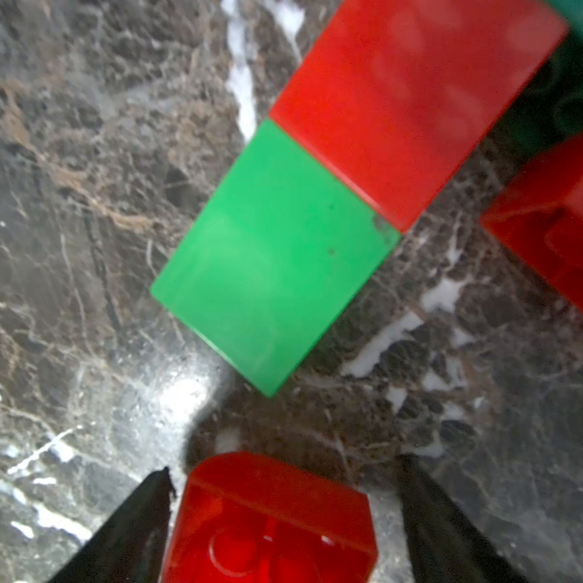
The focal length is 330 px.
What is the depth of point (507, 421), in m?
0.09
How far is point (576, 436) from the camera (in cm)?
8.9
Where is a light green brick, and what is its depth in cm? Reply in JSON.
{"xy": [273, 252], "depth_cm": 6.1}
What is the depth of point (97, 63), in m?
0.09
